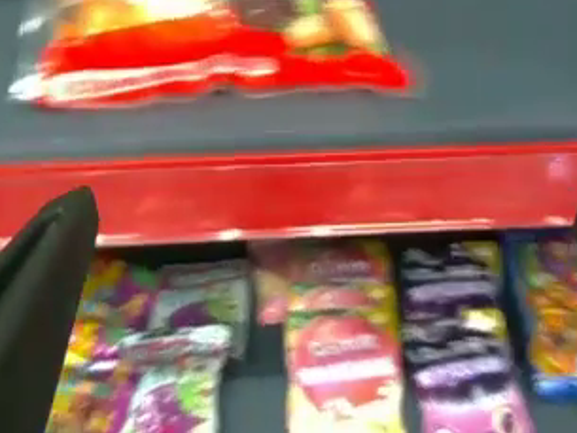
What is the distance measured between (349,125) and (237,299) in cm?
43.8

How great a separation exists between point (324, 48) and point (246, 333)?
0.43 metres

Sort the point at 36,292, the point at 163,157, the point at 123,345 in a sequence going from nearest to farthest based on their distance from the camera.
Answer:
1. the point at 36,292
2. the point at 163,157
3. the point at 123,345

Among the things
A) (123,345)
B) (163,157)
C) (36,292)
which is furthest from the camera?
(123,345)

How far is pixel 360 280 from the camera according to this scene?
693 millimetres

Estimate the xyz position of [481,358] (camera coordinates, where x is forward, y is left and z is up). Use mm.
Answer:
(639, -200, -149)

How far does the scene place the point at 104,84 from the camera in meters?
0.29

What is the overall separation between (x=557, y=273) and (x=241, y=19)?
1.752 feet

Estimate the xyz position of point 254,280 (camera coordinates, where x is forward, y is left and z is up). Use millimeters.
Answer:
(715, 40, -76)

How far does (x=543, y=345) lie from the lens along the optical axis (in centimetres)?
63.1

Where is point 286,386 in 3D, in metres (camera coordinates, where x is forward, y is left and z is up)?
(0.632, 0.002, -0.176)

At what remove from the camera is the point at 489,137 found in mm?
280

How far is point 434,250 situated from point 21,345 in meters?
0.67

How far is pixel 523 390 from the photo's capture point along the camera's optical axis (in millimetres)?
622

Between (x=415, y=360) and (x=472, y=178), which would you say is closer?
(x=472, y=178)

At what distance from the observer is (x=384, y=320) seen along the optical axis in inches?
25.34

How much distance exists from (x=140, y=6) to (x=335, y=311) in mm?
433

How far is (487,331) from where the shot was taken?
65.9 centimetres

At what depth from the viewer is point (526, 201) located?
283 mm

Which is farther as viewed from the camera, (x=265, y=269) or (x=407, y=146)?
(x=265, y=269)

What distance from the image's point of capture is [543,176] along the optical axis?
0.28 metres

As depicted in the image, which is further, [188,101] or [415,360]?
[415,360]

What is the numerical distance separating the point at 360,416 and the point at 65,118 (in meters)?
0.43
